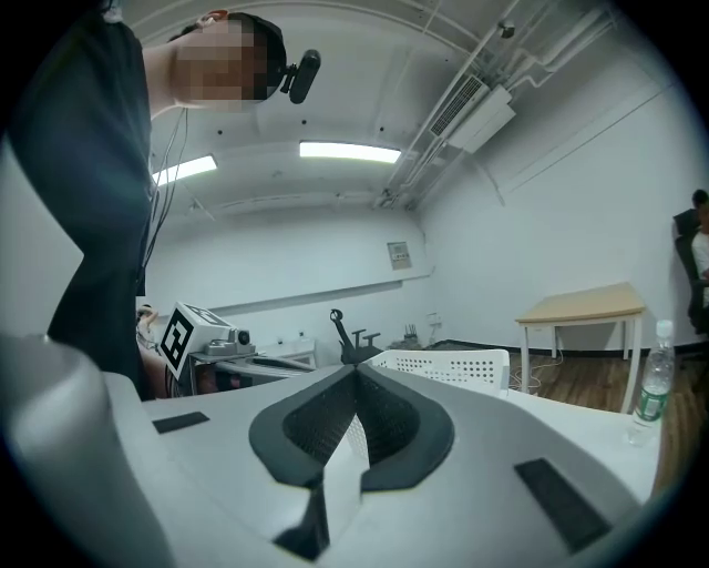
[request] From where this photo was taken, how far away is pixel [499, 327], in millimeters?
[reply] Around 2045 mm.
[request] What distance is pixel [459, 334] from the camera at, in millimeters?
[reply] Around 2842 mm.
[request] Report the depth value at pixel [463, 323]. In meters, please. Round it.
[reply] Around 2.72 m.
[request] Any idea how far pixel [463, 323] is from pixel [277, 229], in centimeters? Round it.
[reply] Around 377 cm.
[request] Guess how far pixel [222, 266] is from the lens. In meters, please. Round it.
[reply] Around 2.41 m.
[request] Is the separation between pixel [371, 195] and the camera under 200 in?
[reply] Yes.
